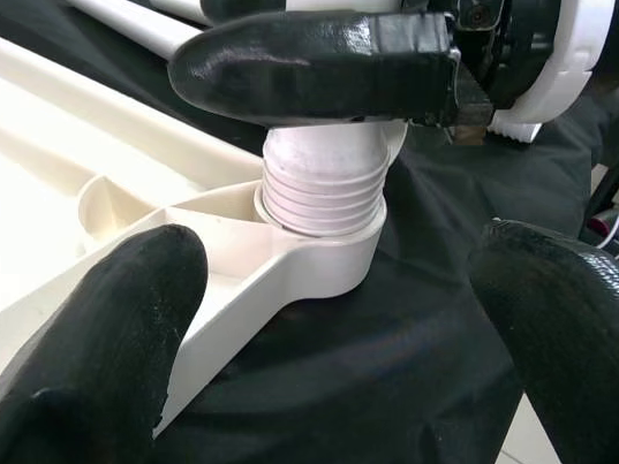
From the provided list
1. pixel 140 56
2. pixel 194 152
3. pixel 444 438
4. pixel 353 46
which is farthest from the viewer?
pixel 140 56

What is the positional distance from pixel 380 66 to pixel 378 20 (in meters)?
0.011

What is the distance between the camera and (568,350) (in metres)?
0.070

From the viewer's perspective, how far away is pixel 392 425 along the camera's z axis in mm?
160

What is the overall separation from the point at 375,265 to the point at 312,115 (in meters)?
0.106

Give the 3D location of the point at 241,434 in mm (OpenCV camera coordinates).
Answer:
(-22, 65, 149)

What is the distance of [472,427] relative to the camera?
0.170m

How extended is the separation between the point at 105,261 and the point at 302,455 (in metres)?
0.101

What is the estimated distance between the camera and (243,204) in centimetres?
19.3

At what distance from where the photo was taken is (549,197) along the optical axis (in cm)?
26.9

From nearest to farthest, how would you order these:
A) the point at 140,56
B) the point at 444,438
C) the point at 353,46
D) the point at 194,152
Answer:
the point at 353,46, the point at 444,438, the point at 194,152, the point at 140,56

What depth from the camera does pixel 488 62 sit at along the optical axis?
12.6cm

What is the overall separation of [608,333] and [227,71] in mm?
94

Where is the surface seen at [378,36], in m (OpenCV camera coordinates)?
(0.016, -0.045, 0.106)

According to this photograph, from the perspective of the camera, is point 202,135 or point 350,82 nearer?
point 350,82

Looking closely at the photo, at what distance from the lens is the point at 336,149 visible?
15.5 cm

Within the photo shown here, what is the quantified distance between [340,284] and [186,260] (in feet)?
0.359

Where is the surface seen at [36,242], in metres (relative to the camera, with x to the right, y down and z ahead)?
(-0.113, 0.004, 0.189)

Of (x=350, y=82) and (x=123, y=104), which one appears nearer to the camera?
(x=350, y=82)

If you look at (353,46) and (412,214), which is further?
(412,214)

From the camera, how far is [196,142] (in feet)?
0.727

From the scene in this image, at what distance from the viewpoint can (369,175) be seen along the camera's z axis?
0.548 ft

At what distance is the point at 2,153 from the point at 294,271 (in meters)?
0.161
